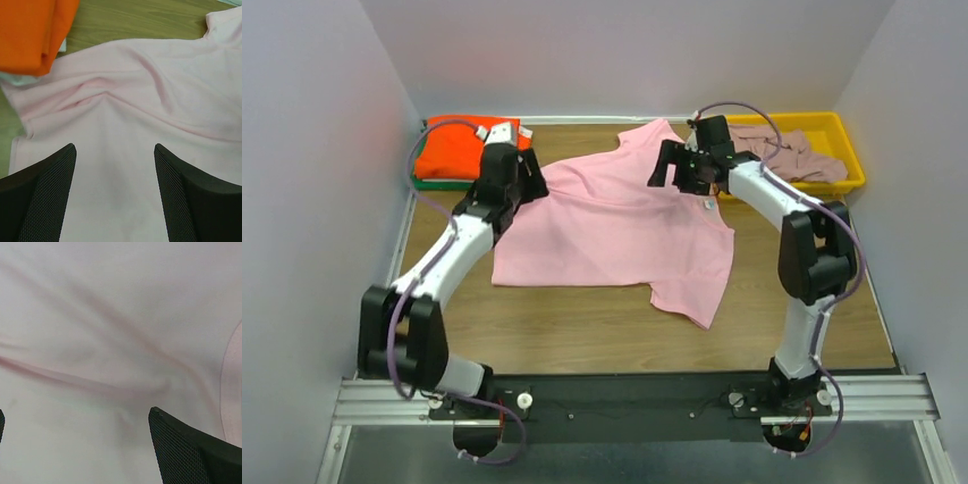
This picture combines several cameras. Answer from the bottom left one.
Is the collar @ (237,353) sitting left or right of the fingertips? right
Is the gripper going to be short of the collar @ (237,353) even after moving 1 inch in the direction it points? Yes
